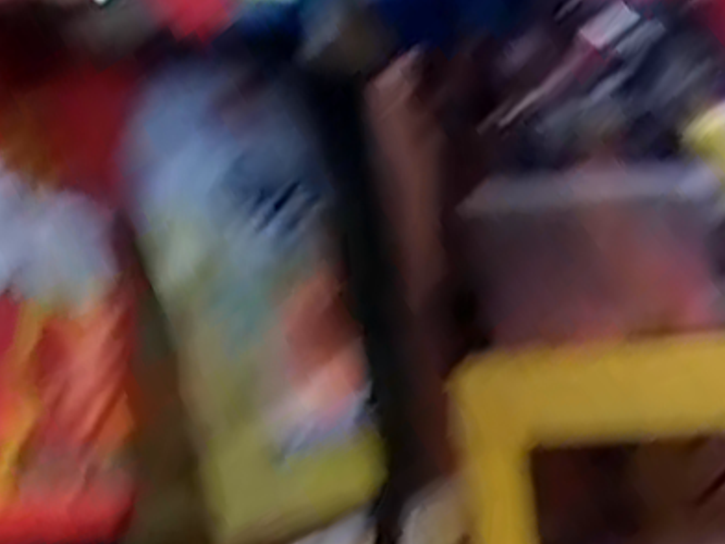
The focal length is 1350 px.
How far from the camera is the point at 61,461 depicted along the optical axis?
27.89 inches

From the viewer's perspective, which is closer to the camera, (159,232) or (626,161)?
(159,232)

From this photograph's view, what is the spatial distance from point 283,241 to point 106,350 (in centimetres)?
15.2

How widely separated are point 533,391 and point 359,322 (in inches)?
5.06

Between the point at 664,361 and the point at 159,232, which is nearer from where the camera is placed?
the point at 159,232

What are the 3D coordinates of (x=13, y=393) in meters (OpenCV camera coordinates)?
(-0.176, 0.061, 0.671)

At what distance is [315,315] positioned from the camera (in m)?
0.837

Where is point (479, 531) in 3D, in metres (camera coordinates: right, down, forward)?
(0.077, 0.171, 0.893)

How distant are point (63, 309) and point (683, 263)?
40.5 centimetres

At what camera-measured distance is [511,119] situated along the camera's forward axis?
897 mm

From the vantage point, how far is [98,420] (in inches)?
28.70

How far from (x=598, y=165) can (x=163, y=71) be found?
299 millimetres

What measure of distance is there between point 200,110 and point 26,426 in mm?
229

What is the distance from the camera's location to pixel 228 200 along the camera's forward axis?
32.37 inches

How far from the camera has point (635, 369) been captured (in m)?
0.888

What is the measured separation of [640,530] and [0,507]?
74.3 cm

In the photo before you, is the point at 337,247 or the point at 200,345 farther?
the point at 337,247

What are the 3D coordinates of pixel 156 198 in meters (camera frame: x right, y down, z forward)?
(-0.122, -0.044, 0.796)

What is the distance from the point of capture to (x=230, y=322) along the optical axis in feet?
2.640

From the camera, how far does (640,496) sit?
4.156ft

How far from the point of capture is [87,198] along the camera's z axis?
768mm
